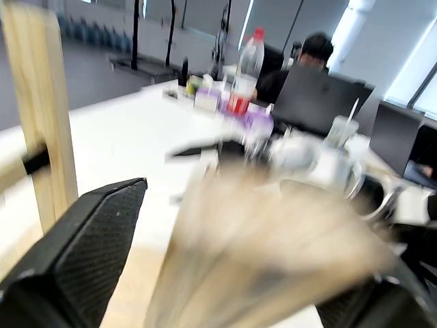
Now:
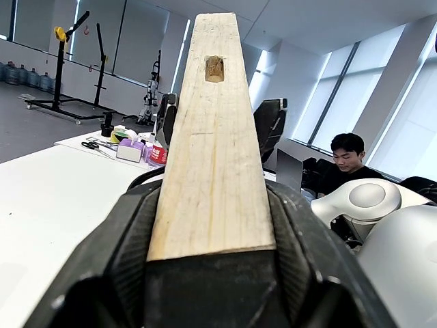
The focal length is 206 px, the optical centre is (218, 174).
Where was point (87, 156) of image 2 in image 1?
[168, 103]
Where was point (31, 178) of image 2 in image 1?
[124, 118]
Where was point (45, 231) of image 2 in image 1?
[141, 165]
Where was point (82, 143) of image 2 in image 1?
[163, 91]
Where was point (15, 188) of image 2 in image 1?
[113, 125]
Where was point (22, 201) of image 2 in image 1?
[120, 137]
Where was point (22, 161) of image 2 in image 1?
[115, 103]
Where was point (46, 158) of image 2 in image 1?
[135, 103]
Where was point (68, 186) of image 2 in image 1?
[156, 129]
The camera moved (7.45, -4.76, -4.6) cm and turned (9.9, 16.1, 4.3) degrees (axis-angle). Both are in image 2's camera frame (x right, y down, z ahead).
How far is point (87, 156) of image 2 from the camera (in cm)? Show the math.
In image 1: (168, 103)
Lens distortion: small
Corrected for the turn = (168, 103) rotated by (-9.9, -16.1, -4.3) degrees = (100, 142)
Shift in y = 142 - 156 = -14 px
Pixels from centre = 142 - 174 = -32 px
Depth = (focal length * move down - pixels from centre * move ahead) / shift = (206 * (-4.76) - (-32) * (-4.6)) / (-14) = (-980.56 - 147.2) / (-14) = -1127.76 / (-14) = 80.6 cm
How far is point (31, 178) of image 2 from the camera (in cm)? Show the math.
In image 1: (124, 118)
Lens distortion: small
Corrected for the turn = (124, 118) rotated by (-9.9, -16.1, -4.3) degrees = (43, 159)
Shift in y = 159 - 178 = -19 px
Pixels from centre = 159 - 174 = -15 px
Depth = (focal length * move down - pixels from centre * move ahead) / shift = (206 * (-4.76) - (-15) * (-4.6)) / (-19) = (-980.56 - 69) / (-19) = -1049.56 / (-19) = 55.2 cm
